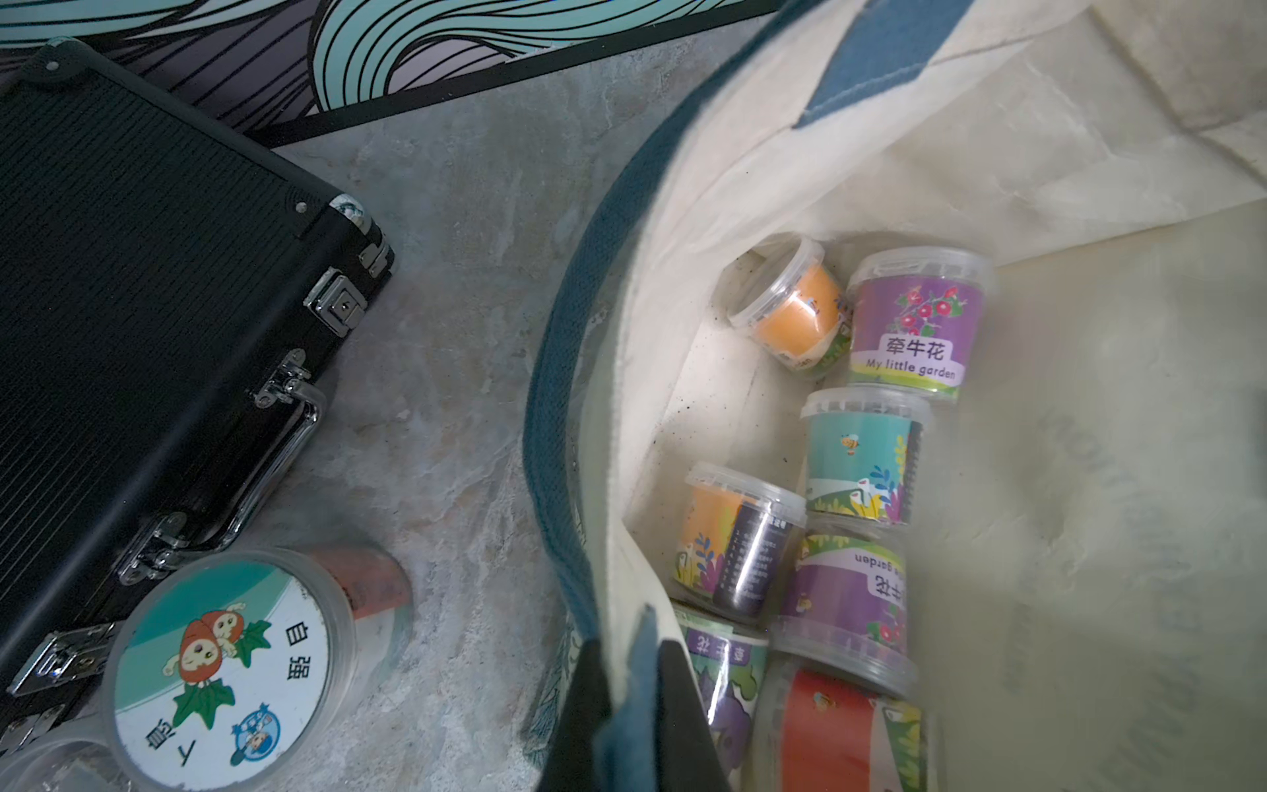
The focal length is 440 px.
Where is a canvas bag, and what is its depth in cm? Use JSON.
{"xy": [1053, 136], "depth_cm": 16.0}
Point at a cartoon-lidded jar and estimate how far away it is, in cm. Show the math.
Position in the image: (261, 641)
Opposite edges: (181, 570), (317, 735)
Apparent size = sqrt((317 - 181)**2 + (735 - 570)**2) = 214 px
True size ~ 8.1 cm
Depth = focal length * true size / apparent size = 440 * 8.1 / 214 = 16.7 cm
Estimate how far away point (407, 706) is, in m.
0.244
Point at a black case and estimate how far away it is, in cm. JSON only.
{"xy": [195, 270], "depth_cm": 23.0}
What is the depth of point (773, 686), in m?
0.213
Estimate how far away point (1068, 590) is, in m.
0.209
